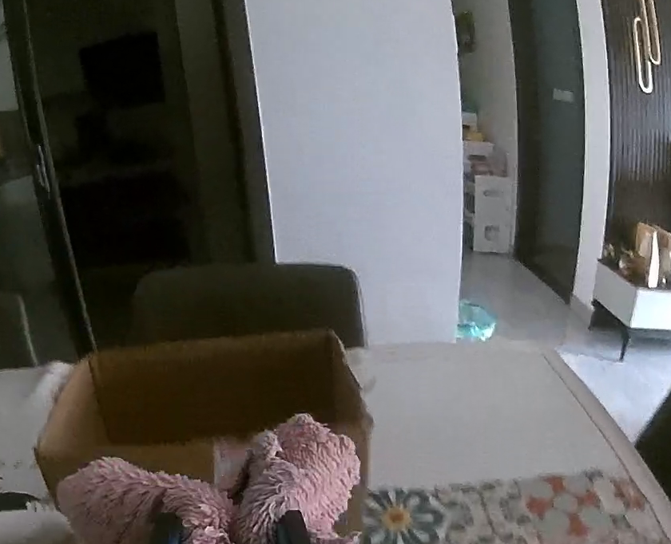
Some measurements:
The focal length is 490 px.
Could you check if the surface at x=279, y=220 is closer to the camera than 300 centimetres? Yes or no?
yes
Please tell me whether the surface at x=166, y=160 or the surface at x=34, y=392 is farther from the camera.
the surface at x=166, y=160
Can you tell me which is farther away, the surface at x=214, y=22 or the surface at x=243, y=477?
the surface at x=214, y=22
Tell me the distance from the camera to the surface at x=569, y=147.
282 centimetres
Depth to the surface at x=315, y=161, please.
145 centimetres
